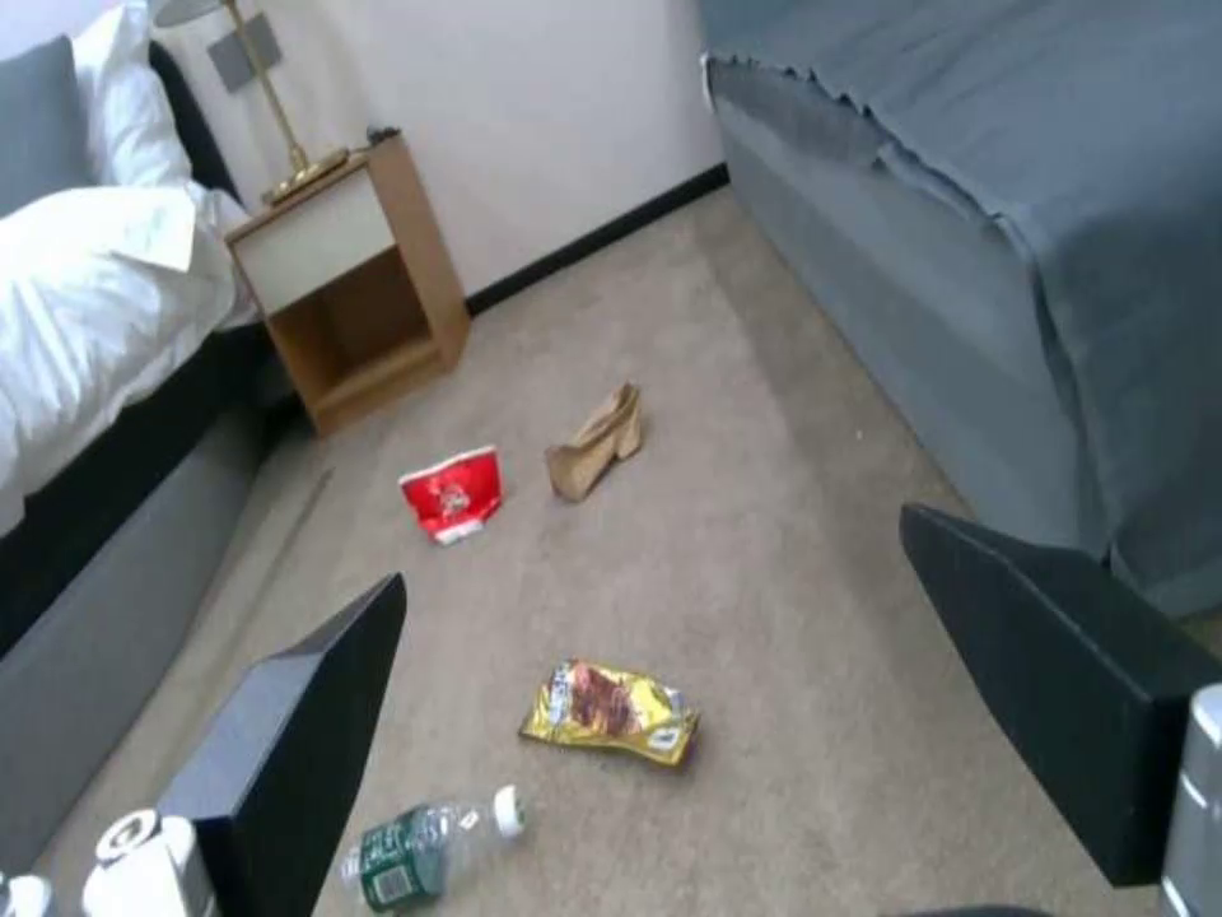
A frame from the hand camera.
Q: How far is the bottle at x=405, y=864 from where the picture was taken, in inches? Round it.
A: 21 inches, roughly.
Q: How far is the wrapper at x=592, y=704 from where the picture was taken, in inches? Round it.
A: 25 inches, roughly.
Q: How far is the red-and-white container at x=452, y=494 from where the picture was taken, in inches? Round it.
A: 39 inches, roughly.
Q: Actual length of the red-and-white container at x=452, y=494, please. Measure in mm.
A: 137 millimetres.
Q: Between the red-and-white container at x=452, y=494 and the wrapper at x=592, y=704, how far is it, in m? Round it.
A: About 0.46 metres apart.
